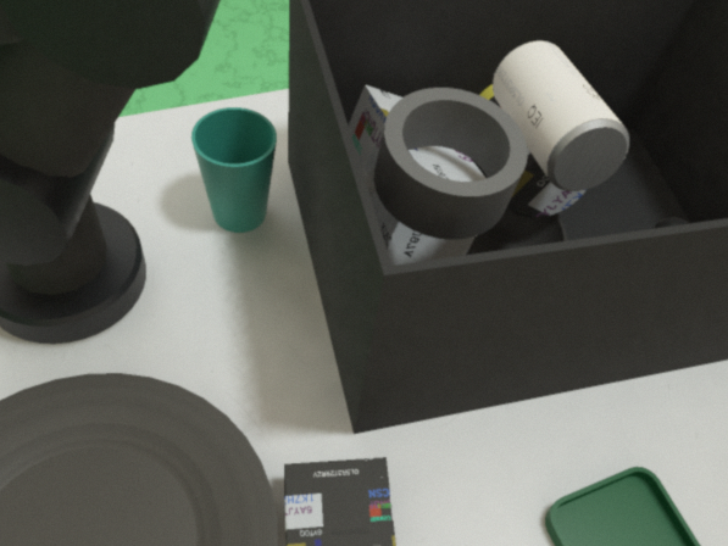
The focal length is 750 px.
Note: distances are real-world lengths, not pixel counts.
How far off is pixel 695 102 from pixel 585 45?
12.6cm

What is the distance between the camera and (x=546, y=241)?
701mm

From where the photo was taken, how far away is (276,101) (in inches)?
31.89

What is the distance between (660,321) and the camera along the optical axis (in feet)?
1.839

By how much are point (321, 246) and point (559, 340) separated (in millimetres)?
209

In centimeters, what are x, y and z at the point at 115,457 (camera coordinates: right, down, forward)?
(-18.4, 13.7, 56.7)

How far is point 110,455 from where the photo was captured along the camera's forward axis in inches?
22.35

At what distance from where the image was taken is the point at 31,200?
48.6 cm

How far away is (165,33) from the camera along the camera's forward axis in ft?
1.208

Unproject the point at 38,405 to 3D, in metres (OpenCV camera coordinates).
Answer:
(-0.243, 0.099, 0.577)

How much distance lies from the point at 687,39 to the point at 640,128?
12.0cm

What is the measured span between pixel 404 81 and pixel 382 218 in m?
0.185

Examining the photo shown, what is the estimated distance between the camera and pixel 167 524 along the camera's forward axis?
0.542m

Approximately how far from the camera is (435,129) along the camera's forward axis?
55.5 centimetres

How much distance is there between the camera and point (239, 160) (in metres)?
0.697

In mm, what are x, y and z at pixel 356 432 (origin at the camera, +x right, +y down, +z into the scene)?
(-5, 126, 594)
